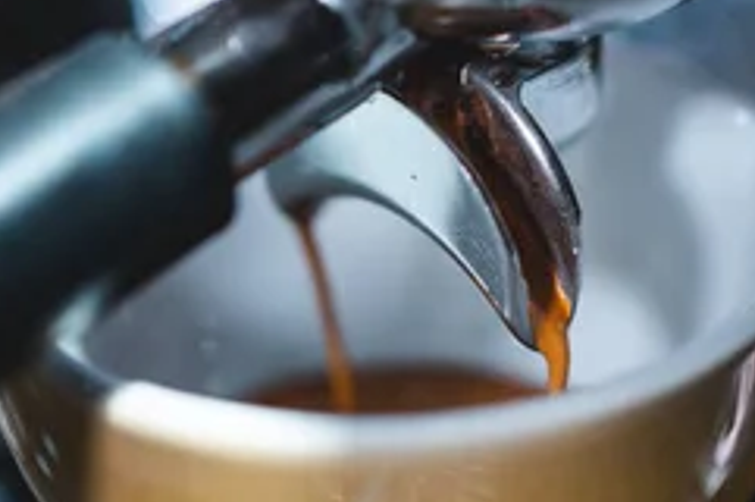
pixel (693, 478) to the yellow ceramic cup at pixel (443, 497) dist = 30 millimetres.
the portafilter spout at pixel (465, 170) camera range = 314 millimetres.
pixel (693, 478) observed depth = 336 millimetres.
